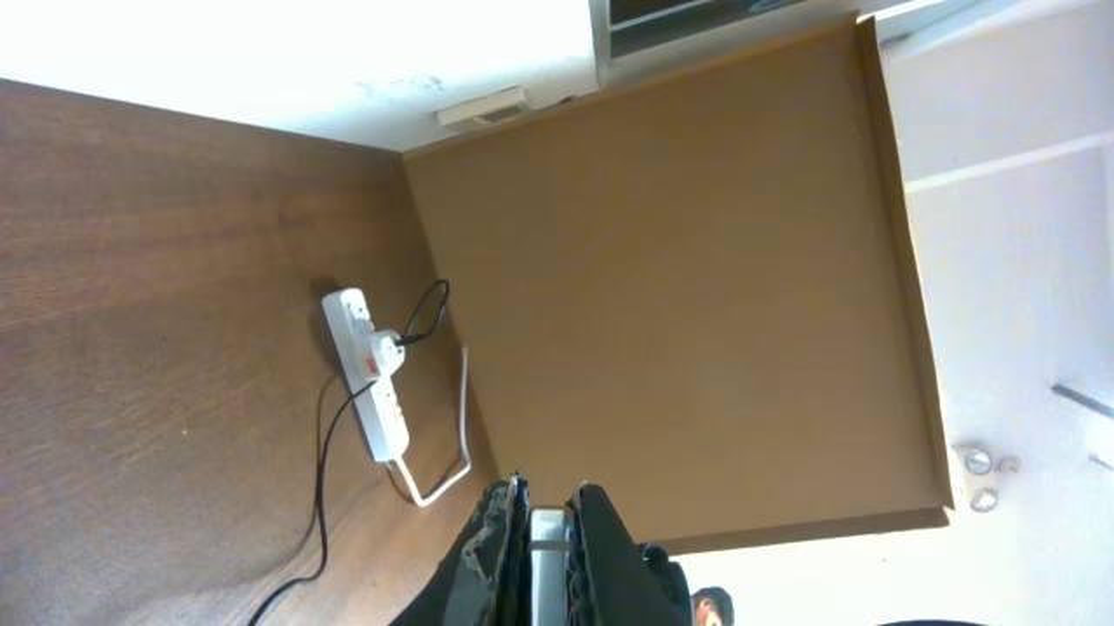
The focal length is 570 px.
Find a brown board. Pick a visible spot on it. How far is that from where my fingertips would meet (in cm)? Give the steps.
Where the fingertips would meet: at (552, 514), depth ≈ 9.5 cm
Brown board: at (667, 225), depth ≈ 95.9 cm
Forward = object depth - fingertip depth = 95.9 - 9.5 = 86.4 cm
Right of the fingertips ≈ 18.6 cm
Down from the fingertips ≈ -18.5 cm
Straight-line distance = √(forward² + right² + down²) = √(86.4² + 18.6² + (-18.5)²) = 90.3 cm
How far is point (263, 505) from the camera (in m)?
0.472
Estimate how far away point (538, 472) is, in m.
1.092
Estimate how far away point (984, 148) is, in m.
2.123
